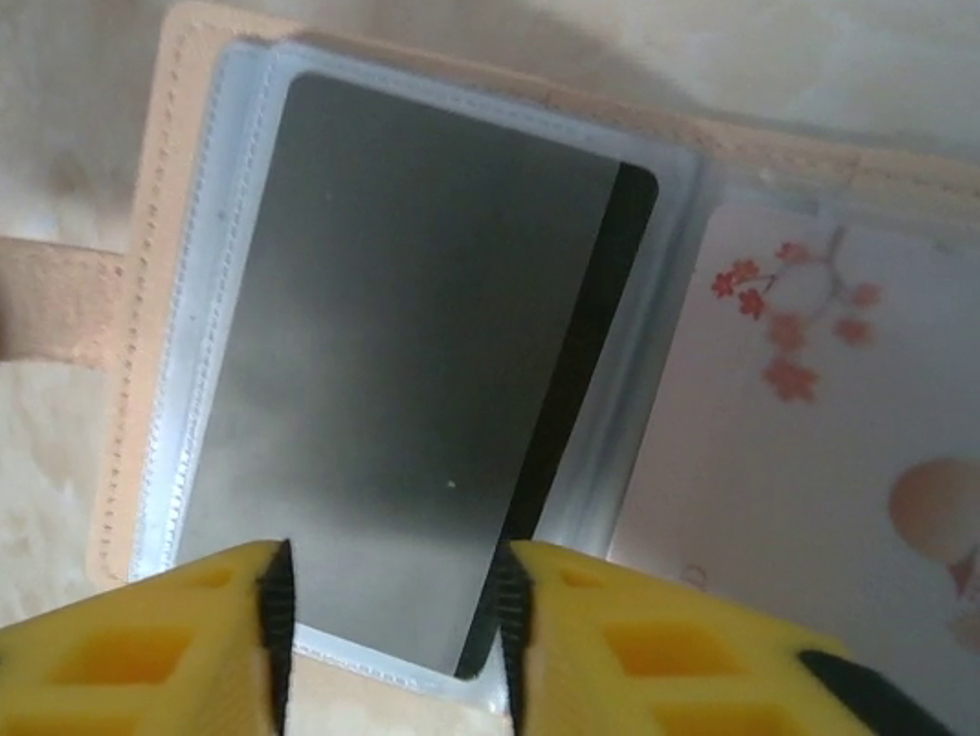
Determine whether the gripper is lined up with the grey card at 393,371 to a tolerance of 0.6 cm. nope
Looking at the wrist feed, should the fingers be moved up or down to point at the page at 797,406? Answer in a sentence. Go up.
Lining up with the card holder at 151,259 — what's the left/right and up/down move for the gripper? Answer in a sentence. Adjust 3.9 cm left and 2.8 cm up.
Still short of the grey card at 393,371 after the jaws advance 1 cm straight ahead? yep
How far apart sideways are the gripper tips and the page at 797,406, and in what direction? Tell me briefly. 5.1 cm right, approximately.
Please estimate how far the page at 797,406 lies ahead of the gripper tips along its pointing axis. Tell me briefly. Still 0.8 cm.
